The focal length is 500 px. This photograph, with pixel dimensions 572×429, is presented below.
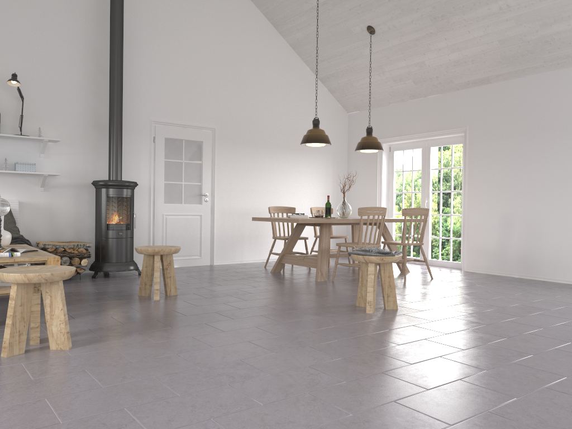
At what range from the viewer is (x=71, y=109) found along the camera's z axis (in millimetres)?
6254

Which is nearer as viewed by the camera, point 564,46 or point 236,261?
point 564,46

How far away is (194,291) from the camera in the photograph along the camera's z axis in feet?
16.8

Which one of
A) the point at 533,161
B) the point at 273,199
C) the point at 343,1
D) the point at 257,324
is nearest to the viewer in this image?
the point at 257,324

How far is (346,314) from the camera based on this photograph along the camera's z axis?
4083 millimetres

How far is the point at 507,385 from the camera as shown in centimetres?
246

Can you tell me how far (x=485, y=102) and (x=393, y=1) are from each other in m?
1.89

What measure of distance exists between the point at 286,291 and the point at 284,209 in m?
2.40

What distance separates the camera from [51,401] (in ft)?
7.12

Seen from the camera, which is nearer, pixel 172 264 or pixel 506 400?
pixel 506 400

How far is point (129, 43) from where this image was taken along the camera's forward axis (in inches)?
263

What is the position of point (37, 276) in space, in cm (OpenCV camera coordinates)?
(-140, 35, 279)

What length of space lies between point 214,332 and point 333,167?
5900 mm

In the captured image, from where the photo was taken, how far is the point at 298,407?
2.15m

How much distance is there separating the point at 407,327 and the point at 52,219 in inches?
181

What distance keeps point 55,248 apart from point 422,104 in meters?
5.64

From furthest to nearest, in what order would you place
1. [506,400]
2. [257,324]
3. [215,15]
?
[215,15] > [257,324] > [506,400]

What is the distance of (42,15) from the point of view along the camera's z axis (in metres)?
6.04

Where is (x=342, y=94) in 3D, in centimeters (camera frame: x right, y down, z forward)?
(100, -211, 872)

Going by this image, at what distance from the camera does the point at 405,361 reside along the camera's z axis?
2.83m

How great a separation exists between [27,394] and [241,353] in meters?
1.14

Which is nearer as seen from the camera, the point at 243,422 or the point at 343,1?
the point at 243,422

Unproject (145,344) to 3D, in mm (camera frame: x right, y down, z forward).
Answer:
(-877, 814, 3091)
